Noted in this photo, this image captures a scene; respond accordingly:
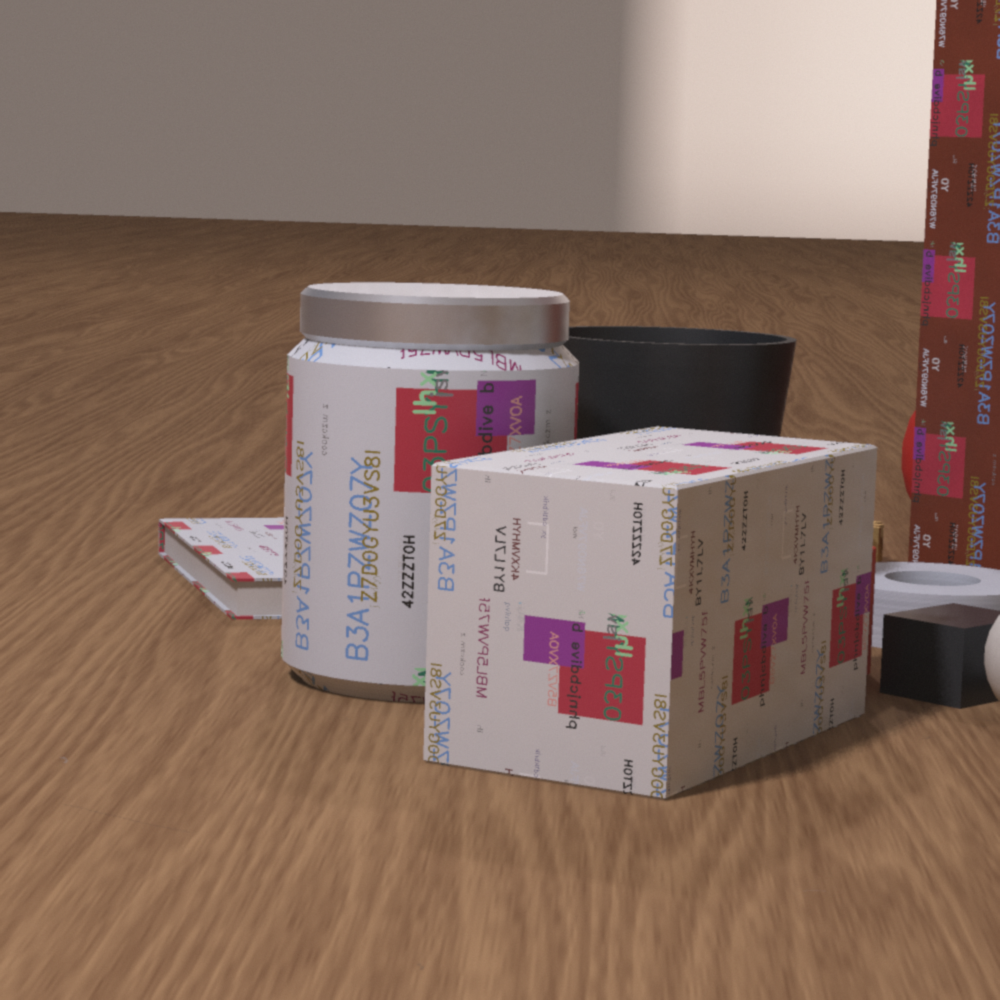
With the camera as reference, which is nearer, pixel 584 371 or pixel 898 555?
pixel 584 371

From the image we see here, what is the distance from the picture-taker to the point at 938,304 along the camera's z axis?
1032 millimetres

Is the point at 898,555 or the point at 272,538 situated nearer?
the point at 272,538

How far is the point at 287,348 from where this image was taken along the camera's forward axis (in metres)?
2.104

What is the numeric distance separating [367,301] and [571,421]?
0.071 m

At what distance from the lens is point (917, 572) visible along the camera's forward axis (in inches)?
36.86

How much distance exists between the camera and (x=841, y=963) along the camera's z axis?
543 millimetres

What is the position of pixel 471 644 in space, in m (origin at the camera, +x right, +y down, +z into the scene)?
(-0.007, 0.037, 0.697)

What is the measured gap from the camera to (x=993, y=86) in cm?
100.9

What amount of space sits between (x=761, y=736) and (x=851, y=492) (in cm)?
8.0

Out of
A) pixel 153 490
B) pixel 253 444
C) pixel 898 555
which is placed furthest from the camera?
pixel 253 444

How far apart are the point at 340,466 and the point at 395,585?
0.037 meters

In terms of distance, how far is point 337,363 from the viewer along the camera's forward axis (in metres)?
0.775

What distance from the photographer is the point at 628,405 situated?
85.2 cm

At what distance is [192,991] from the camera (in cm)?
51.2

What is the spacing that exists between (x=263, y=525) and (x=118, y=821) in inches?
15.86

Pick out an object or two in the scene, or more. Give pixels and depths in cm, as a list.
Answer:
- block (937,655): 80.3 cm

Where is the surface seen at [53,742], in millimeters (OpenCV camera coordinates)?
(-116, 63, 718)
